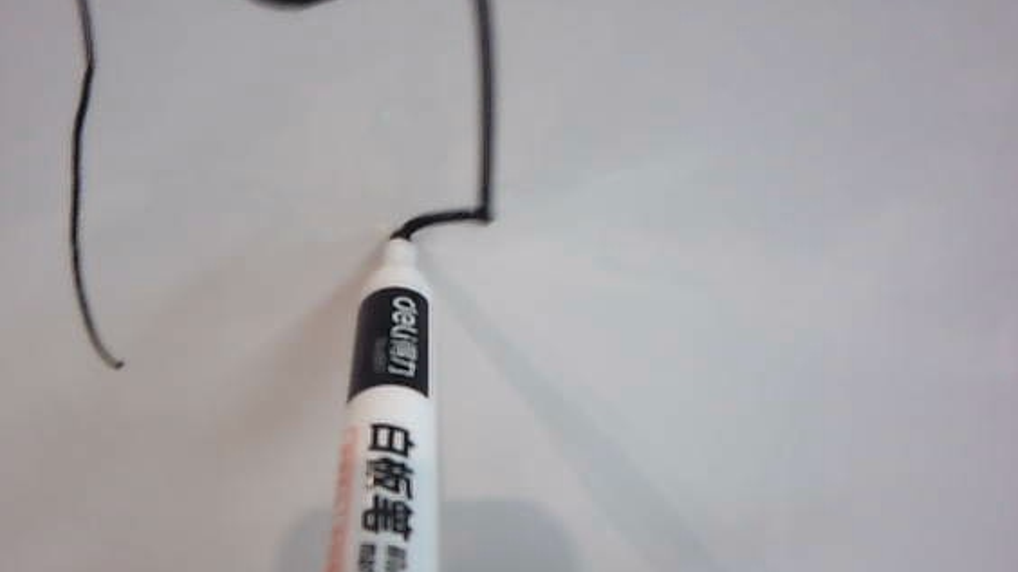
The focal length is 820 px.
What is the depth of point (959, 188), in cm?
13.3
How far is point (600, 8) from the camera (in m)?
0.138
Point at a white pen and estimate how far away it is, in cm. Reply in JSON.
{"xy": [383, 495], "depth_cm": 11.5}
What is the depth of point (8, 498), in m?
0.289
